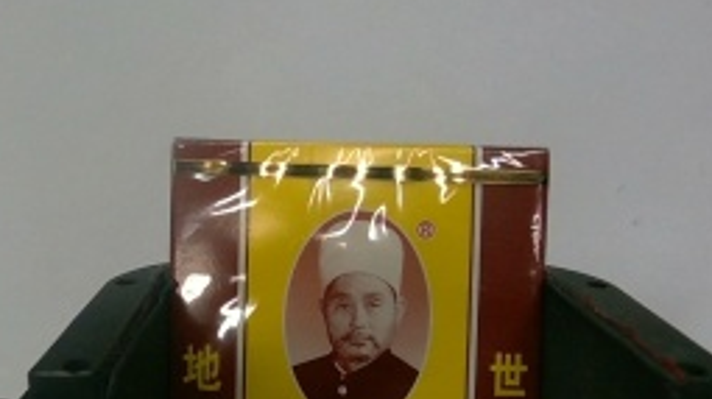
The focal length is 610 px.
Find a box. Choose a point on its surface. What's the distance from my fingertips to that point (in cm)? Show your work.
Where the fingertips would meet: at (345, 314), depth ≈ 11.4 cm
Box: at (356, 255), depth ≈ 9.0 cm
Forward = object depth − fingertip depth = 9.0 − 11.4 = -2.4 cm
Right of the fingertips ≈ 0.0 cm
Down from the fingertips ≈ -1.0 cm
Distance = √(forward² + right² + down²) = √((-2.4)² + 0.0² + (-1.0)²) = 2.6 cm
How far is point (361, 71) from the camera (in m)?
0.194
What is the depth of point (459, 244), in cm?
9.0
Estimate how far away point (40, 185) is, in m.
0.201
